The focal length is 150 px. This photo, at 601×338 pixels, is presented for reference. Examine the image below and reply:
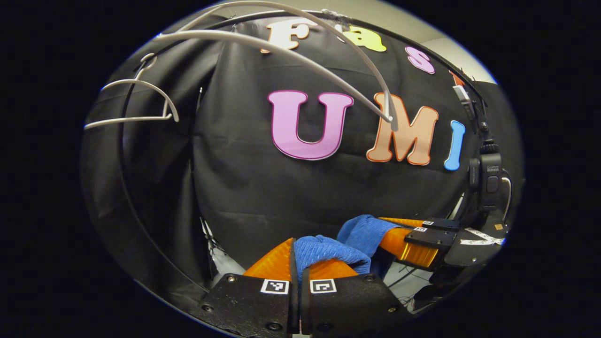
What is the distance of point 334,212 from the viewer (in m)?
0.570

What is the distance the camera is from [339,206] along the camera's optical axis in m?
0.563

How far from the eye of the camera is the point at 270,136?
1.744ft

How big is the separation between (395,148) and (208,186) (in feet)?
2.511

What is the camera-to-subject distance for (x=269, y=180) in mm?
561

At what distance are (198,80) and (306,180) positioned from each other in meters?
0.667

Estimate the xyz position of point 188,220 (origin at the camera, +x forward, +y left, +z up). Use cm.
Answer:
(49.0, 48.9, -24.5)

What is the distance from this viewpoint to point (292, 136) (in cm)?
52.3

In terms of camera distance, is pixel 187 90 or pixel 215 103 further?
pixel 215 103

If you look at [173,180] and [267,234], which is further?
[267,234]

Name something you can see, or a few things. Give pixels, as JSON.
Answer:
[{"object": "blue garment", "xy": [329, 249]}, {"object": "black rail", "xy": [413, 43]}, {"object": "bare white hanger", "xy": [300, 51]}]

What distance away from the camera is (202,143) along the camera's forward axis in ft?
1.767

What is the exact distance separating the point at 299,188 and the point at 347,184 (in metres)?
0.181

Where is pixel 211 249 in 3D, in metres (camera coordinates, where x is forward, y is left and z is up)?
(0.654, 0.521, -0.522)

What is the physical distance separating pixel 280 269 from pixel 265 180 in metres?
0.497

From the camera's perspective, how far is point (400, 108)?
41.5 cm

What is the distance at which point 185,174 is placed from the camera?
0.499m

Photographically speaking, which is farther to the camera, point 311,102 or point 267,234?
point 267,234
